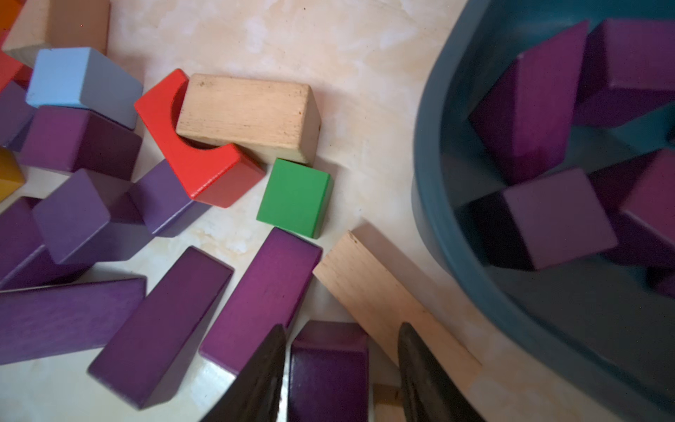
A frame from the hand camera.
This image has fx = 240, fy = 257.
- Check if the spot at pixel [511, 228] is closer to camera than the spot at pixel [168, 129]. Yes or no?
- yes
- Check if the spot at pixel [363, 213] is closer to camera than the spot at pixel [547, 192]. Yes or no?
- no
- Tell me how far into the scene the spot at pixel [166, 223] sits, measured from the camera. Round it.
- 0.12 metres
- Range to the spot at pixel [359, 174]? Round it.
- 0.13 metres
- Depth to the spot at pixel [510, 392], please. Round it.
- 0.10 metres
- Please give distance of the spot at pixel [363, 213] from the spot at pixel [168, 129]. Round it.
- 0.10 metres
